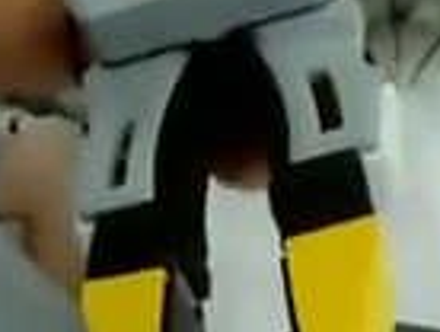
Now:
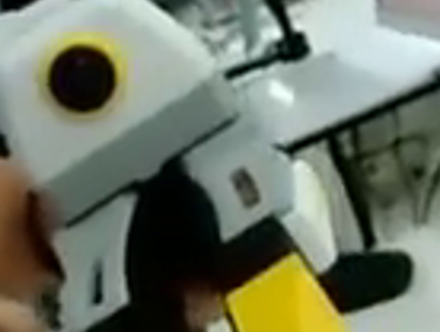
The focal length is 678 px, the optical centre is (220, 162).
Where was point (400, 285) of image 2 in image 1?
hidden
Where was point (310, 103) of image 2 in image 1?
out of view
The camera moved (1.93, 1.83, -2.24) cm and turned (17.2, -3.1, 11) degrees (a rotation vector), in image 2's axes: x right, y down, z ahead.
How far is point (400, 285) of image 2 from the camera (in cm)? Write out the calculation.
Same point in image 1: hidden, so can't triangulate
Depth by eye: about 55.1 cm
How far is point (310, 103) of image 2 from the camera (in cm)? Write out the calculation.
Same point in image 1: out of view, so can't triangulate
Depth by eye: about 70.5 cm
